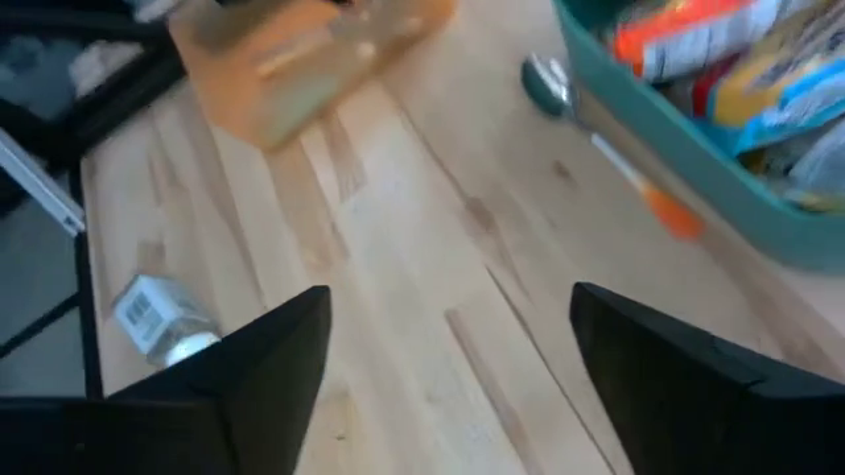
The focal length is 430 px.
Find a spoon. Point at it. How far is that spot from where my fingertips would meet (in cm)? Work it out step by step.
Where the fingertips would meet: at (462, 308), depth ≈ 10.9 cm
Spoon: at (547, 83), depth ≈ 31.5 cm
Forward = object depth - fingertip depth = 31.5 - 10.9 = 20.6 cm
Right of the fingertips ≈ 8.2 cm
Down from the fingertips ≈ -13.0 cm
Distance = sqrt(forward^2 + right^2 + down^2) = sqrt(20.6^2 + 8.2^2 + (-13.0)^2) = 25.7 cm
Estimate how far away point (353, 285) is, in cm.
34.1
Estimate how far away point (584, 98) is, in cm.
32.5
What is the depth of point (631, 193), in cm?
29.1
